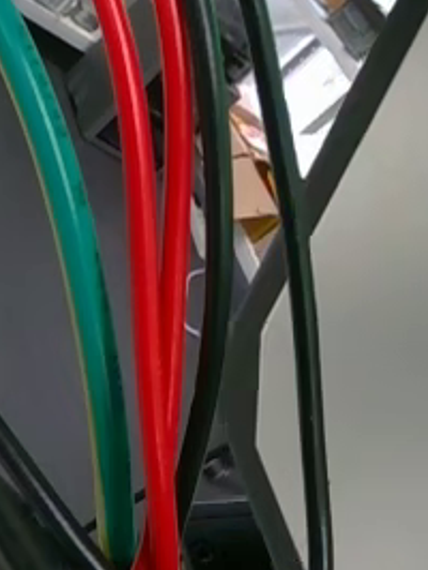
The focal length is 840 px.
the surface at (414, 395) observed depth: 12.8 centimeters
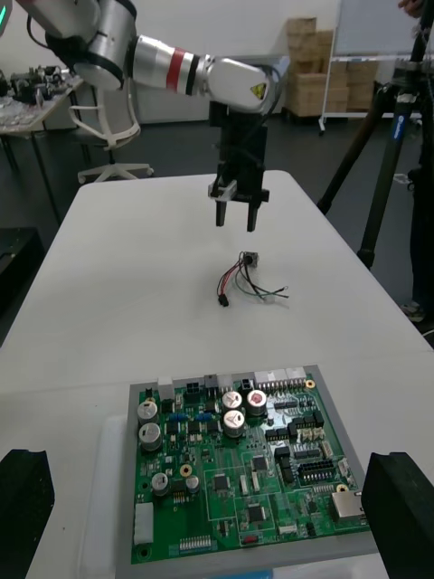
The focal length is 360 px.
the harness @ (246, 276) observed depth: 73.7 centimeters
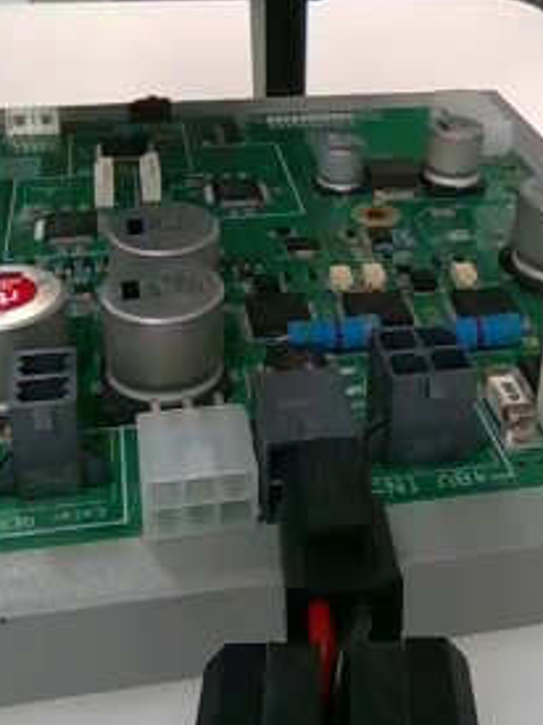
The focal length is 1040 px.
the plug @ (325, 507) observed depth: 12.0 centimeters
